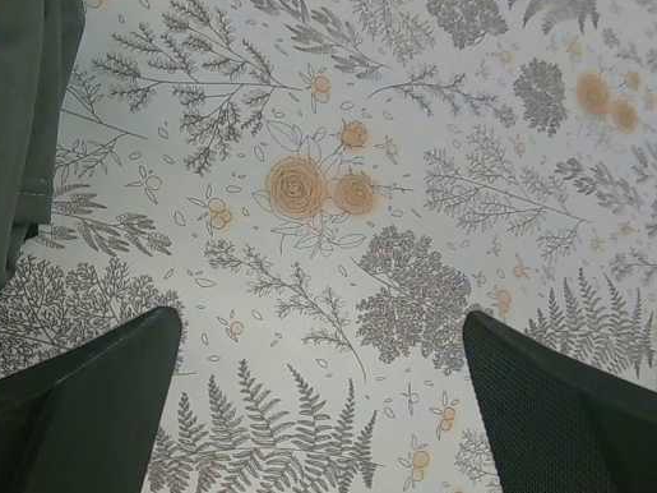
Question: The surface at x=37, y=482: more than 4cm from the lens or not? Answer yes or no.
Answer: yes

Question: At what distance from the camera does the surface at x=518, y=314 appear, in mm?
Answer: 376mm

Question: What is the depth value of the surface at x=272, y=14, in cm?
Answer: 31.6cm

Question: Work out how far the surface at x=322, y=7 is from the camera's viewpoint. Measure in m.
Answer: 0.331m

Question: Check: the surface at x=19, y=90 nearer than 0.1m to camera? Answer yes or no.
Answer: no

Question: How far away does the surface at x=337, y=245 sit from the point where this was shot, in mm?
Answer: 320mm

